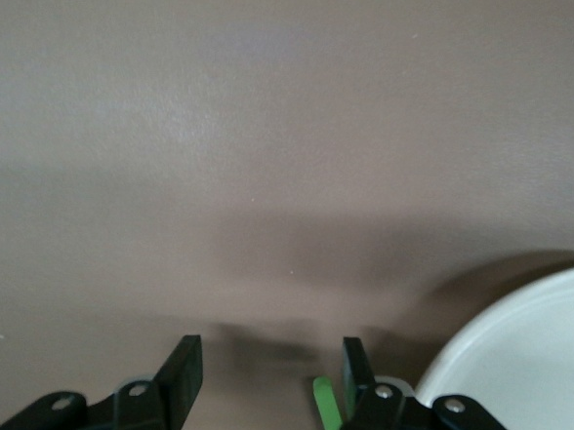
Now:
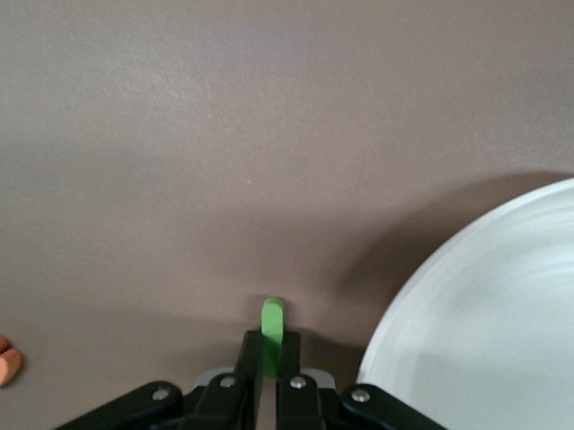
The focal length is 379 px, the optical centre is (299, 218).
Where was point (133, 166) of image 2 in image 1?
[185, 263]
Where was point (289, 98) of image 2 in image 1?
[325, 197]
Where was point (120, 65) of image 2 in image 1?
[171, 174]
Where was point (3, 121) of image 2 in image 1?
[66, 228]
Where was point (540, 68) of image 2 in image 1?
[549, 159]
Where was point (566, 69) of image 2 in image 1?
[572, 159]
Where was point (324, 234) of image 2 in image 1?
[362, 315]
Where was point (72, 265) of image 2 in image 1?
[132, 354]
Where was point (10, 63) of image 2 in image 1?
[72, 178]
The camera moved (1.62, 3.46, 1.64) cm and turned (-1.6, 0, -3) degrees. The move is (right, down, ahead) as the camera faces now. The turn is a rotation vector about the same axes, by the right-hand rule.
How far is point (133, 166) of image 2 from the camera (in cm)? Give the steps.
Same point in image 1: (185, 263)
Lens distortion: small
With the camera's turn undone = (185, 263) rotated by (1.6, 0, 3) degrees = (183, 246)
Disparity in y = 246 − 166 = 80 px
Pixels from centre = 246 − 218 = 28 px
Depth = (focal length × move down − pixels from centre × move ahead) ÷ disparity = (379 × 3.46 − 28 × 1.64) ÷ 80 = (1311.34 − 45.92) ÷ 80 = 1265.42 ÷ 80 = 15.8 cm
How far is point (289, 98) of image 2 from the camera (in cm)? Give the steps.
Same point in image 1: (325, 197)
Lens distortion: small
With the camera's turn undone = (325, 197) rotated by (1.6, 0, 3) degrees = (326, 188)
Disparity in y = 188 − 98 = 90 px
Pixels from centre = 188 − 218 = -30 px
Depth = (focal length × move down − pixels from centre × move ahead) ÷ disparity = (379 × 3.46 − (-30) × 1.64) ÷ 90 = (1311.34 − (-49.2)) ÷ 90 = 1360.54 ÷ 90 = 15.1 cm
